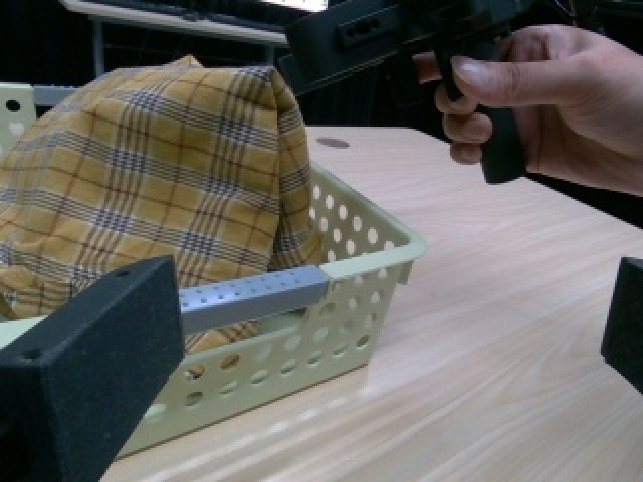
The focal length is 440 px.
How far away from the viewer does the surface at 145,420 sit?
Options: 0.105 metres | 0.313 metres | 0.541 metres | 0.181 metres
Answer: 0.181 metres
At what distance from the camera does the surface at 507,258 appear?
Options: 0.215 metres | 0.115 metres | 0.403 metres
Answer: 0.403 metres
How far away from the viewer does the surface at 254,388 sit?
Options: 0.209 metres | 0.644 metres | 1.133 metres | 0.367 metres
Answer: 0.209 metres
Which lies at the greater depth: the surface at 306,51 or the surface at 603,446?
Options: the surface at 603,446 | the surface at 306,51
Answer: the surface at 603,446
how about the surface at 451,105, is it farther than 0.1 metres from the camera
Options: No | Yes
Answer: Yes
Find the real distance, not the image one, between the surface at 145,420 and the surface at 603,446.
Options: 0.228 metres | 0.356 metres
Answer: 0.228 metres
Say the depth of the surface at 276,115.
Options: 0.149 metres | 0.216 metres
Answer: 0.216 metres
